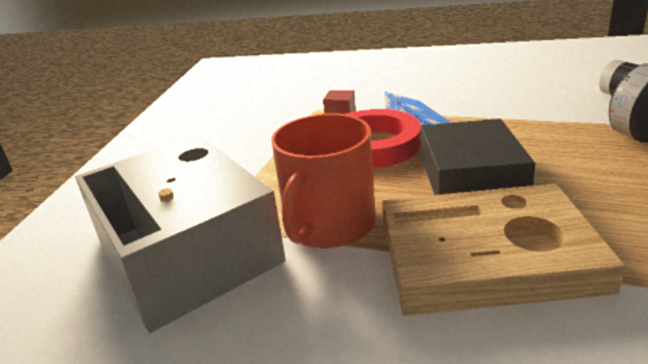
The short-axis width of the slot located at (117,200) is 28 millimeters.
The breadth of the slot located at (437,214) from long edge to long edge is 15 millimeters.
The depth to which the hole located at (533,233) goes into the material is 15 millimeters.
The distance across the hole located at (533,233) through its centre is 45 millimeters.
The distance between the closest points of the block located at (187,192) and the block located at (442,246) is 90 millimeters.
